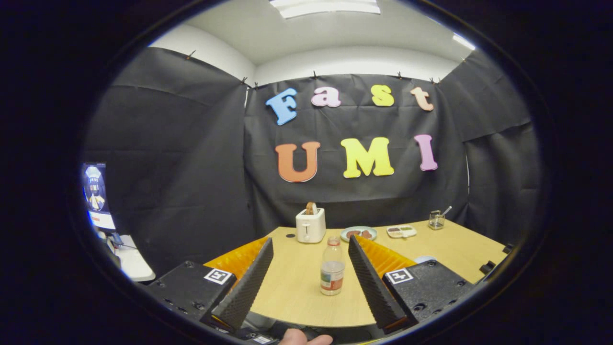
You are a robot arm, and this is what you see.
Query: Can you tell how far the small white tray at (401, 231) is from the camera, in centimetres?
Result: Approximately 69.6 centimetres
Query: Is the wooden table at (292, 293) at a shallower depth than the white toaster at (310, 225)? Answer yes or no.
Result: Yes
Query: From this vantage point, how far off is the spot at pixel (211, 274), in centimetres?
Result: Approximately 6.3 centimetres
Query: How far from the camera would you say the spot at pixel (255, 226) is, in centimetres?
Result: Approximately 111.3 centimetres
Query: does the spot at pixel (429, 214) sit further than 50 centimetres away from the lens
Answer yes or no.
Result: Yes
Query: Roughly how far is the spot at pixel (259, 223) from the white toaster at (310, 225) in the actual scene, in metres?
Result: Approximately 0.570 metres
